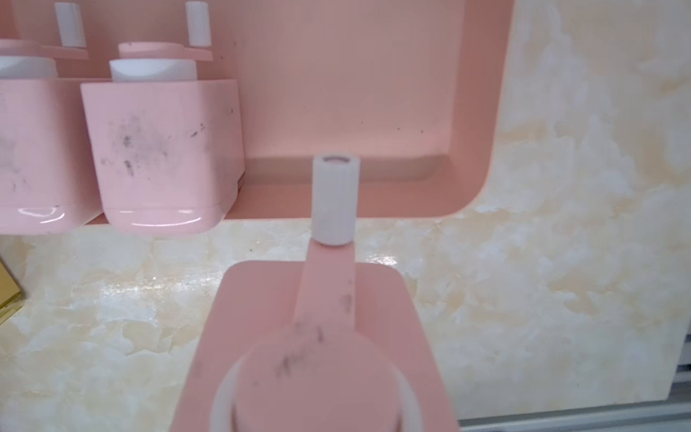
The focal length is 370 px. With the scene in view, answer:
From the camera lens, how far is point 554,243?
28.0cm

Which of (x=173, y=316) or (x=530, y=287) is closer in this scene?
(x=173, y=316)

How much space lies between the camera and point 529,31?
236 mm

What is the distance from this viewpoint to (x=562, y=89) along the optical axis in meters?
0.249

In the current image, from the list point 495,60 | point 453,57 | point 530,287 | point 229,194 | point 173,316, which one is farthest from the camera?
point 530,287

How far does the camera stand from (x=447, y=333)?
29.4 cm

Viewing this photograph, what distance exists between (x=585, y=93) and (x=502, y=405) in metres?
0.231

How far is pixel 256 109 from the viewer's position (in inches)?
8.90

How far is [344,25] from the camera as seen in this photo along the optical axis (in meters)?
0.220

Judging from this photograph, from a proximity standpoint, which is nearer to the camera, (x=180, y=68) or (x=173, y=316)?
(x=180, y=68)

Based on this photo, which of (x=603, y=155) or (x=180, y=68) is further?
(x=603, y=155)

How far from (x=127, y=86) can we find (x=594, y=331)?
350 mm

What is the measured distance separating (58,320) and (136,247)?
0.283ft

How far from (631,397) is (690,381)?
0.232 feet

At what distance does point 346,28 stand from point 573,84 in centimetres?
14.4

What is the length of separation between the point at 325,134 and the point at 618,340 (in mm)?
277

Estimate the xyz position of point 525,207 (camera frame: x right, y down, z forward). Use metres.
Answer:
(0.121, -0.005, 0.270)

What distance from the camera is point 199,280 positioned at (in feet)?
0.842

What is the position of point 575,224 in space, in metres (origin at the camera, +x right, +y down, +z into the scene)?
(0.158, 0.006, 0.278)

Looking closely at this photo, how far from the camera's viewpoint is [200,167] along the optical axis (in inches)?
6.15

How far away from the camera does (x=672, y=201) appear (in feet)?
0.923

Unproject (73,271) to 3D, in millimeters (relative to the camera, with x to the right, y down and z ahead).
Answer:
(-192, 36, 243)

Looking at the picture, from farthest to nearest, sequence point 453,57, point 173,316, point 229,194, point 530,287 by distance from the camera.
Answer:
point 530,287
point 173,316
point 453,57
point 229,194
